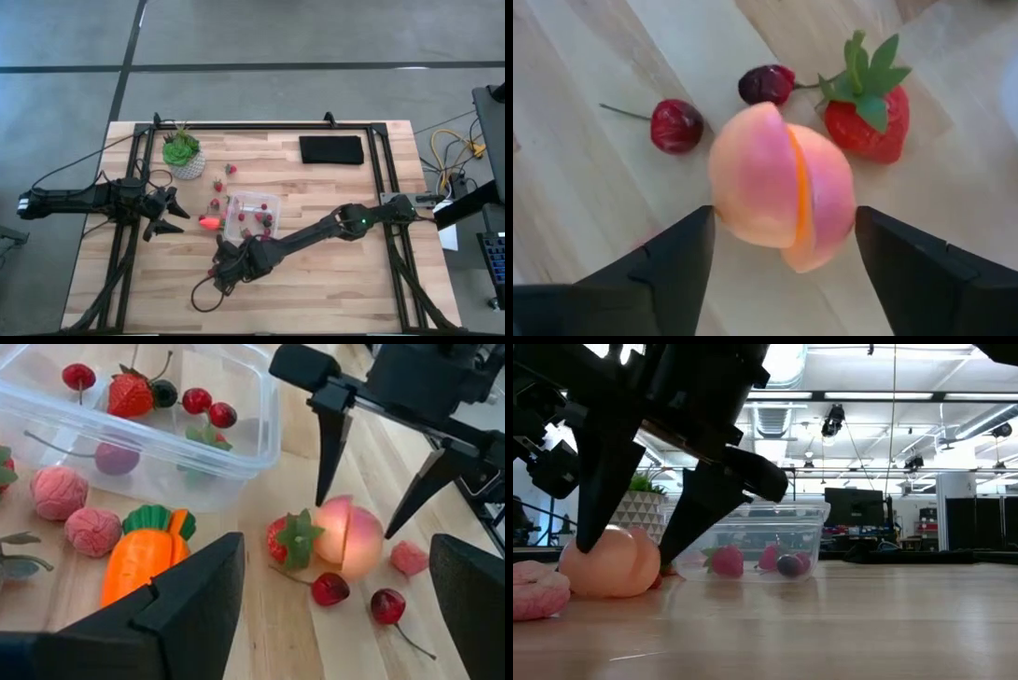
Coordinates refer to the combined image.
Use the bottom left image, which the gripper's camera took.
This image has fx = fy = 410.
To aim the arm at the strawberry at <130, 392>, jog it 14.2 cm left and 1.1 cm up.
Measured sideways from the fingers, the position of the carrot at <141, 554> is 8.7 cm left.
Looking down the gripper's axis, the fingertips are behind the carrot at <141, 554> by 7.3 cm.
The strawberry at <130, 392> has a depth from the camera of 31.0 cm.
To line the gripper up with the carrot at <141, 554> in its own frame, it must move 4.5 cm down.
